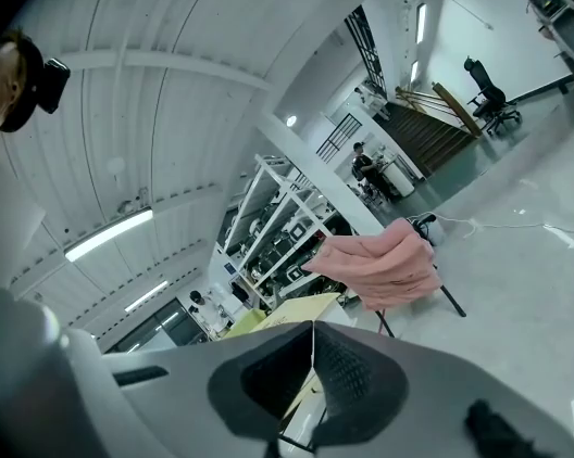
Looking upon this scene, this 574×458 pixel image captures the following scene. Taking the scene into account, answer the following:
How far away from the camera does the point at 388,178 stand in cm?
295.5

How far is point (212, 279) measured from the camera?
5.718 meters

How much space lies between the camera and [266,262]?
8.557ft

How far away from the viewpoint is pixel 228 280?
19.431ft

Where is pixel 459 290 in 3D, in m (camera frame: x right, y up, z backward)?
(1.182, -0.417, -0.720)

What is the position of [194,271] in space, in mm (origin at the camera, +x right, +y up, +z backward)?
(-3311, -1459, -5410)

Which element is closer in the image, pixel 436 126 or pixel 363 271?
pixel 363 271

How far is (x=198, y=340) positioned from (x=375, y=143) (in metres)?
9.828

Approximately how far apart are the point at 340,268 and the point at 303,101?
7.417 m

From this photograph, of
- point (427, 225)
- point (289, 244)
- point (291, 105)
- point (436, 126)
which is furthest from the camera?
point (291, 105)

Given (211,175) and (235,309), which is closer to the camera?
(211,175)

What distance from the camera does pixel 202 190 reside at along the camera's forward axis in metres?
2.853

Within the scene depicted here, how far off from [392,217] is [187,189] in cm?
356.8

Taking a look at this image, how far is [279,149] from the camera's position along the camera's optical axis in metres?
2.058

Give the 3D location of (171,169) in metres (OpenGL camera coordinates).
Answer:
(-1.650, 0.842, -2.081)

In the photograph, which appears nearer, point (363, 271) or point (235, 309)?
point (363, 271)

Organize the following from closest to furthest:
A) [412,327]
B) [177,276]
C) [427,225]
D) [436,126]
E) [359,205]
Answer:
[412,327], [427,225], [359,205], [436,126], [177,276]

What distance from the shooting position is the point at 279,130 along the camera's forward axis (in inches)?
79.35

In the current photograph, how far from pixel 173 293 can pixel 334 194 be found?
5839 mm

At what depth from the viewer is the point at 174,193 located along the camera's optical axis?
2461 mm

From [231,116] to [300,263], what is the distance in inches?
88.96

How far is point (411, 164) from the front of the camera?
264.9cm

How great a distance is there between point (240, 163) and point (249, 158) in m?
0.172
